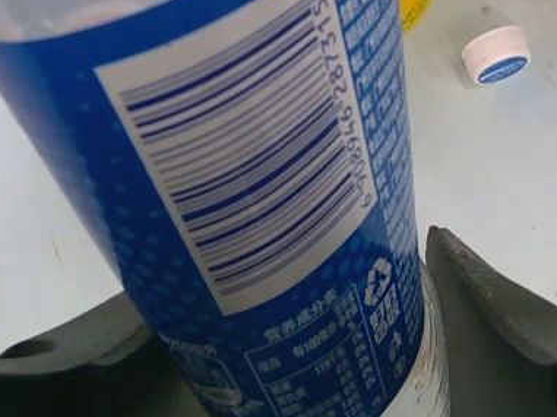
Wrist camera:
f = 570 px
If you read the photo like a line of English text, does the white cap @ (497, 54) come before or after the middle?
a) before b) after

b

Were the wrist camera rolled upside down about its lens axis, would the white cap @ (497, 54) show up to the left or right of the bottle @ (176, 6)?
a) right b) left

b

To push the bottle @ (176, 6) off the nearer of the photo's left and right edges, which side of it do I poke, right or left?
a) right b) left

a

